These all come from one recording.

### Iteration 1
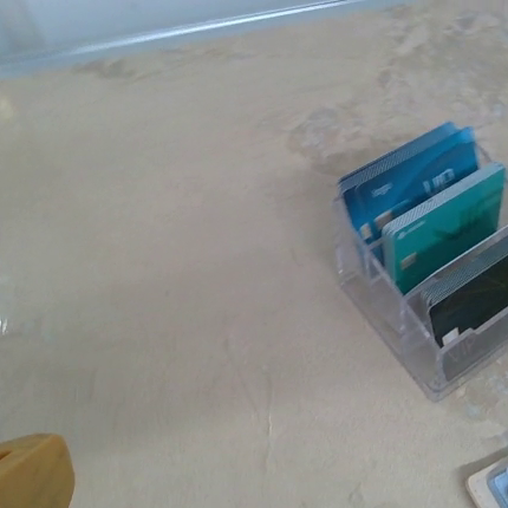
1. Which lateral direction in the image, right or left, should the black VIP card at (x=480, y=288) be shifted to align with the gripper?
left
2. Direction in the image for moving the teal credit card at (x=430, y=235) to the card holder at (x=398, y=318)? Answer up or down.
down
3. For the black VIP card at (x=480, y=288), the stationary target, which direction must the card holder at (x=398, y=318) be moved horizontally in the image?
right

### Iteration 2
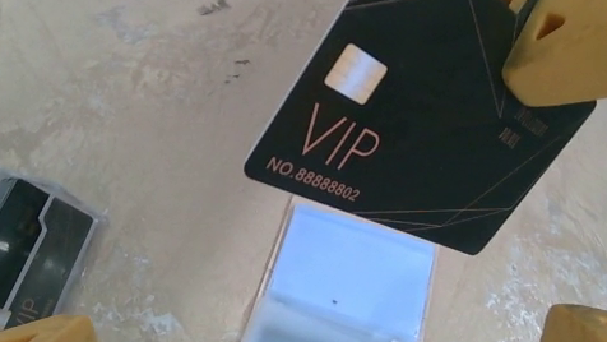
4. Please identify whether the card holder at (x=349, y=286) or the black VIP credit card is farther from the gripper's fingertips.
the card holder
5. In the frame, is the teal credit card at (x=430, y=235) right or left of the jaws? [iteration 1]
right
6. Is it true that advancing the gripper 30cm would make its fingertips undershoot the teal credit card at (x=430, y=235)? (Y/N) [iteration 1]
N
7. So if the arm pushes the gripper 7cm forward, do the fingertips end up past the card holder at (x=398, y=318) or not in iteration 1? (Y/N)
N
